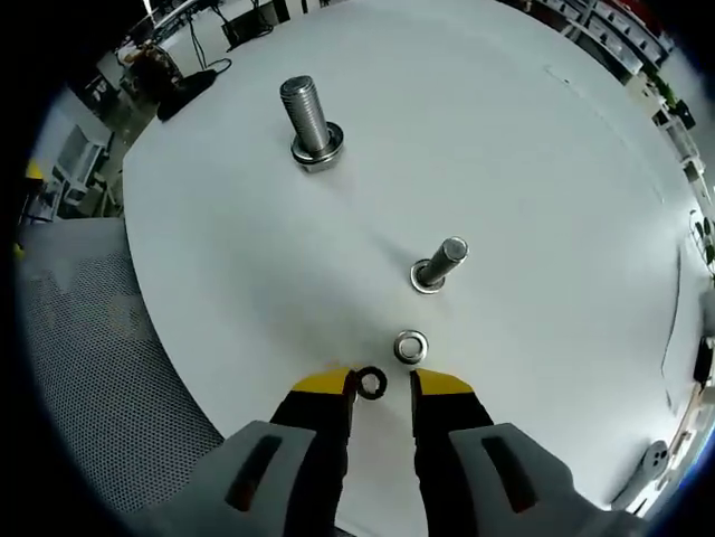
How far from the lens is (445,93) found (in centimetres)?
16.4

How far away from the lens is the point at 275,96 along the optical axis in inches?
6.95

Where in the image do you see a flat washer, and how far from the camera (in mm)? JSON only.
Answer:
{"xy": [370, 384], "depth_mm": 120}

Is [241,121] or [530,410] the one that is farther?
[241,121]

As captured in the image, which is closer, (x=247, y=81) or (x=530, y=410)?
(x=530, y=410)

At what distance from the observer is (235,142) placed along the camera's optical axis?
16.6 cm

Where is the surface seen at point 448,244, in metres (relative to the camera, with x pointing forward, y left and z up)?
(0.086, -0.030, 0.008)

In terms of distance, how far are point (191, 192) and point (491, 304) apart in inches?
9.92

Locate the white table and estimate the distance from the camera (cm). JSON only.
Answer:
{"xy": [536, 168], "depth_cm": 14.3}

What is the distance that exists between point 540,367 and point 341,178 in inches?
7.28

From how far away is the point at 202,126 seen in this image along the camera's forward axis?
7.08 inches

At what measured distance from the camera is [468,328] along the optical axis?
0.123m

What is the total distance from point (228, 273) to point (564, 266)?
9.39 inches

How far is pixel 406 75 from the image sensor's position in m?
0.172

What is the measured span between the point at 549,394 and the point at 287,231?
213 millimetres

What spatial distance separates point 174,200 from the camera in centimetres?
16.0

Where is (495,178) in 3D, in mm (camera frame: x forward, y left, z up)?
(142, -91, 62)

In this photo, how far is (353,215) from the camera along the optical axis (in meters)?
0.142

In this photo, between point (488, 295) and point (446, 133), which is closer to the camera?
point (488, 295)
